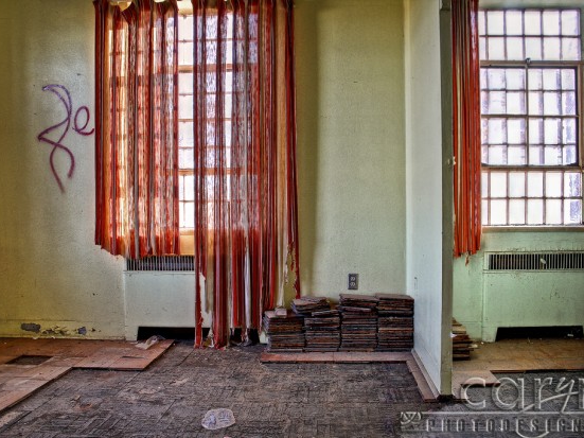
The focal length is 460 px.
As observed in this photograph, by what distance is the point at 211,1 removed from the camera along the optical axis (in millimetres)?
4303

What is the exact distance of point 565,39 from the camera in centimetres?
447

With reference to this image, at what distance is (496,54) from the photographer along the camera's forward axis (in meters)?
4.46

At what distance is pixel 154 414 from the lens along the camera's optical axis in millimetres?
2977

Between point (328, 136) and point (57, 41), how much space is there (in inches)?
110

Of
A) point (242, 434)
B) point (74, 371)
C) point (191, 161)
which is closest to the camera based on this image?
point (242, 434)

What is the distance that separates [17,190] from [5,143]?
0.48m

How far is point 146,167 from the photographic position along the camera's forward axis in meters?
4.37

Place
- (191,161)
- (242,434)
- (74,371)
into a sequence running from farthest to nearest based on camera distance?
(191,161) → (74,371) → (242,434)

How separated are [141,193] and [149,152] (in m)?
0.40

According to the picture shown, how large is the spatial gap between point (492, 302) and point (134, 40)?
4205 millimetres

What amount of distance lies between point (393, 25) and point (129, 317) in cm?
377

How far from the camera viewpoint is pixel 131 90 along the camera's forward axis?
4.36 meters

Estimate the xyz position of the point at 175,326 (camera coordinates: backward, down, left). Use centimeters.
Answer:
(-449, 104, 113)

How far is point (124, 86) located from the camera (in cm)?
441

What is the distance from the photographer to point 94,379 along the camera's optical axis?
3605 mm

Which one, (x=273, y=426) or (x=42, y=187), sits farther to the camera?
(x=42, y=187)

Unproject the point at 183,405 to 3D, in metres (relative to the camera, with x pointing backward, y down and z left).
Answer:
(-3.09, 1.25, 0.72)

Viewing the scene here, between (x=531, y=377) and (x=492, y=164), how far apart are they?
6.51 ft

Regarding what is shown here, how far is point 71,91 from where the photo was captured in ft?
14.9

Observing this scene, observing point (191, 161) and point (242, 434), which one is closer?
point (242, 434)

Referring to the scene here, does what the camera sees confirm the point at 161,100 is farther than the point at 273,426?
Yes

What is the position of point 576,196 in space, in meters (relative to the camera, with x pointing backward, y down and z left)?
(-4.47, -0.22, -2.80)
